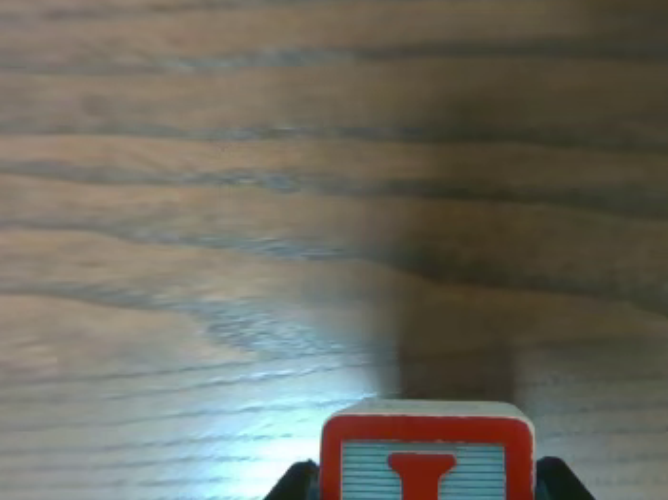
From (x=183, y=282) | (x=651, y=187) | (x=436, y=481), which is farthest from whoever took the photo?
(x=183, y=282)

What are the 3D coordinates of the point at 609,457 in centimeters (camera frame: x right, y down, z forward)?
(5.8, 4.4, 12.1)

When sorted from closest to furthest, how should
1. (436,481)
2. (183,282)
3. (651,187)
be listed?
1. (436,481)
2. (651,187)
3. (183,282)

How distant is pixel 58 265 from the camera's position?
144 mm

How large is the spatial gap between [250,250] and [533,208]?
0.060 meters

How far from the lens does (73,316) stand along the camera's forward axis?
0.144m

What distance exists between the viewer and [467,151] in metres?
0.125

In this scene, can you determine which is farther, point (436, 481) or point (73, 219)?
point (73, 219)

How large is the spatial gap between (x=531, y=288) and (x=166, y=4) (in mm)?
96

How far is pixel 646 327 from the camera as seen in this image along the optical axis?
11.9 centimetres

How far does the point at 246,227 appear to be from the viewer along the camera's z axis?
0.135 meters

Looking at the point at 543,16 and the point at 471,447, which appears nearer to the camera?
the point at 471,447

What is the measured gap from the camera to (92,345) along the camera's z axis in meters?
0.143

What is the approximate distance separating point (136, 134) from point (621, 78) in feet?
0.332

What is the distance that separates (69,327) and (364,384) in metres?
0.067

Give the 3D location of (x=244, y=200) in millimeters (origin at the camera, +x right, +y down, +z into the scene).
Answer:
(-18, -10, 135)

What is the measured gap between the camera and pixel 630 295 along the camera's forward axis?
119 mm

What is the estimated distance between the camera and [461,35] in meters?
0.124

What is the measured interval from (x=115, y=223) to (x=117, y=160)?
13 mm

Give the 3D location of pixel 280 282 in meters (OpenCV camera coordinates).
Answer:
(-0.011, 0.007, 0.134)

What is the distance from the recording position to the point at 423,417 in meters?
0.082

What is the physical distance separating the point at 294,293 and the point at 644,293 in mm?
73

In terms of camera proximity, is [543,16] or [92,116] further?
[92,116]
